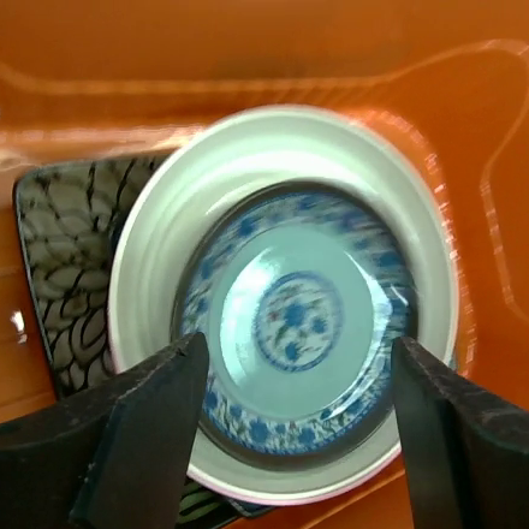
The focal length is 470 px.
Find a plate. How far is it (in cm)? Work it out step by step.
Pixel: (297, 291)
Edge pixels: (250, 461), (334, 187)
Size in pixels = √((334 − 250)² + (461 − 187)²) = 287 px
Actual size ≈ 14.7 cm
Depth = focal length × actual size / size in pixels = 470 × 14.7 / 287 = 24.1 cm
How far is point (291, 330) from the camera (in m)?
0.252
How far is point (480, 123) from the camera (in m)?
0.327
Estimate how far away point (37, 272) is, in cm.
20.4
